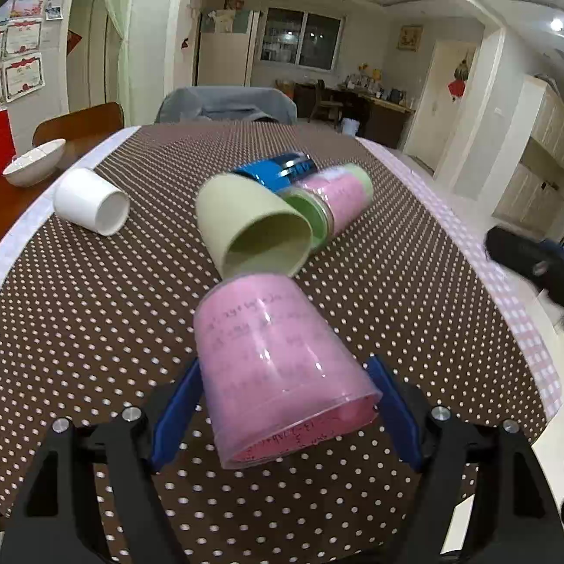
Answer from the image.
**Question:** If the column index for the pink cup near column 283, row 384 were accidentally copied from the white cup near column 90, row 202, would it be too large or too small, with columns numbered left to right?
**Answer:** too small

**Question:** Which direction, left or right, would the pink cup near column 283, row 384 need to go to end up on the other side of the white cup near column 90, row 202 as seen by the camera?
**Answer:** left

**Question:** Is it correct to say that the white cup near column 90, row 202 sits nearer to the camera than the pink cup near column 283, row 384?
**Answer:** no

